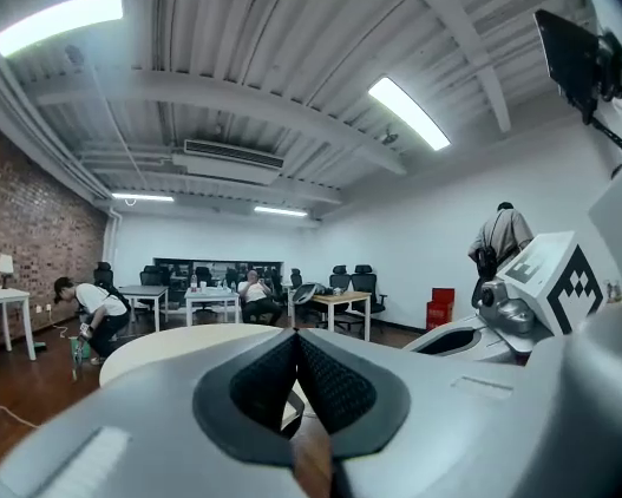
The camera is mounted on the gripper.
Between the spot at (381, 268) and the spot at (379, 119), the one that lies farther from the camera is the spot at (381, 268).
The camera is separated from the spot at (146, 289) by 7.6 ft.
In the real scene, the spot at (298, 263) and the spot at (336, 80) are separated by 15.0 ft, point to point.
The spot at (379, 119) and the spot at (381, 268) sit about 8.3 ft from each other.
